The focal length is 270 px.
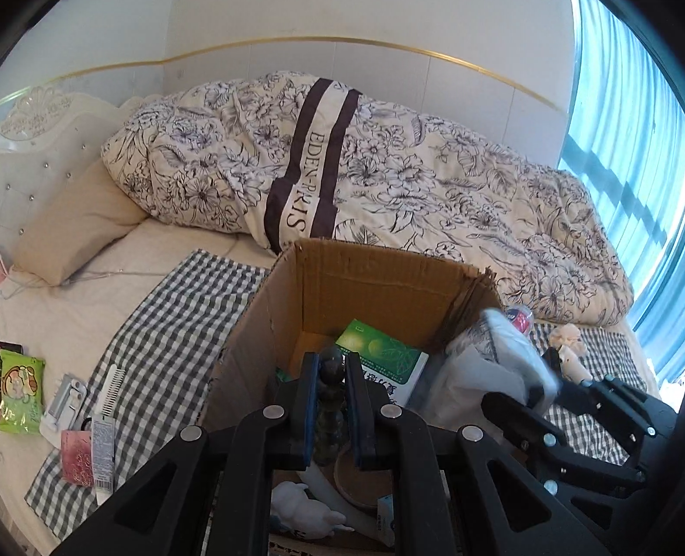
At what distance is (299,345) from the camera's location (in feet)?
1.117

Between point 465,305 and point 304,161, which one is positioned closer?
point 465,305

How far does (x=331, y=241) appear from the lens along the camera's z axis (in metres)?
0.281

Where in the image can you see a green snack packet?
(18, 397)

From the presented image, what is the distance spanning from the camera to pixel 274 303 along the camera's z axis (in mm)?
241

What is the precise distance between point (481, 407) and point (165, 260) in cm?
54.7

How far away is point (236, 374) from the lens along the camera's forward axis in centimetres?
16.8

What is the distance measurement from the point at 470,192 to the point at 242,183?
0.511 m

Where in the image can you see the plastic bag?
[493, 377]

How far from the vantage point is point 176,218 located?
0.517m

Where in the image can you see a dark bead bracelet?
(330, 377)

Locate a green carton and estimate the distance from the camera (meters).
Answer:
(384,354), 0.254 meters

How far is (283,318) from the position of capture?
10.56 inches

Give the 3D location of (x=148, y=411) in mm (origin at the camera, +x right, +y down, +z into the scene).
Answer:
(-224, 152, 220)

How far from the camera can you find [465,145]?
62.6 cm

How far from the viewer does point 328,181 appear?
59.3 centimetres

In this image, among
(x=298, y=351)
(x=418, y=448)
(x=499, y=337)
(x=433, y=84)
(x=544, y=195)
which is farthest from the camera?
(x=433, y=84)

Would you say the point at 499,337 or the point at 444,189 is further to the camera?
the point at 444,189

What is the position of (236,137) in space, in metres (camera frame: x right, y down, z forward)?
(-0.269, -0.370, 0.591)

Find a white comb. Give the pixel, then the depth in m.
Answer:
(112, 386), 0.228 m

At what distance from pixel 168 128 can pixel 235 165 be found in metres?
0.251

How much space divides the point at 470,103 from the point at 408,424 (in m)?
1.254

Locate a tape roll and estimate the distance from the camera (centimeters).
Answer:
(362, 482), 20.7 centimeters
